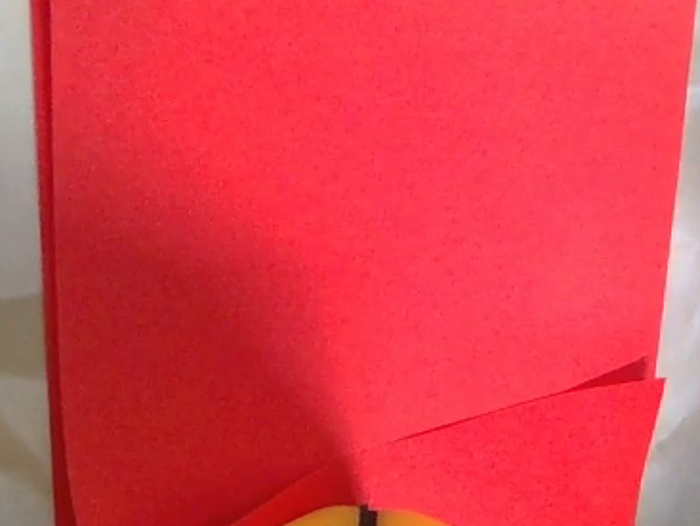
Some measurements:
Tell me the depth offset from the point at 0,60 to the point at 481,450.
Answer: Approx. 4.7 centimetres.
Tell me the depth offset from the point at 14,485 to the point at 441,75.
Answer: Approx. 2.7 centimetres.
How far is it from the point at 481,450 over to the point at 441,75?
Answer: Approx. 5.4 centimetres.
